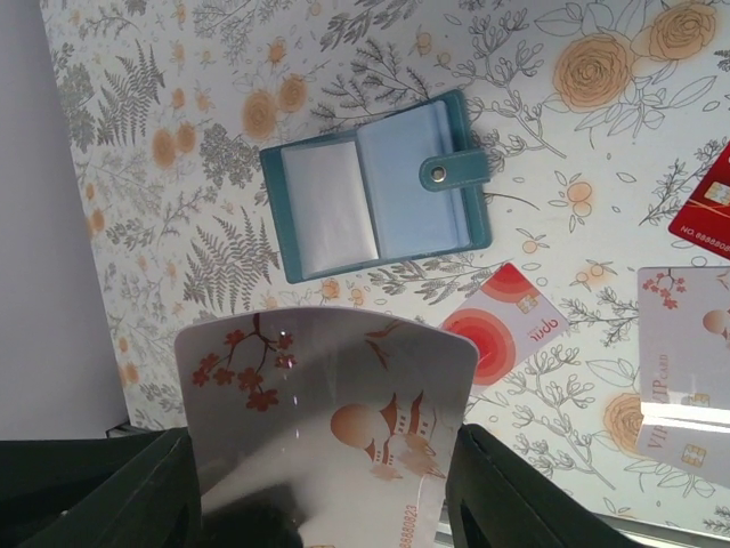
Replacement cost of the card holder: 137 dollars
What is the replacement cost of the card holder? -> The replacement cost of the card holder is 137 dollars.
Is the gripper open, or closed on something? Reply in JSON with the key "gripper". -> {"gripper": "closed on a card"}
How wide must the gripper open to fit around the card holder located at (371, 188)? -> Approx. 100mm
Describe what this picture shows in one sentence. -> A gripper holds a bent, pale card over a flower-patterned surface where an open card holder and several other cards are lying.
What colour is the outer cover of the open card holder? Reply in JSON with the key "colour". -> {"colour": "teal"}
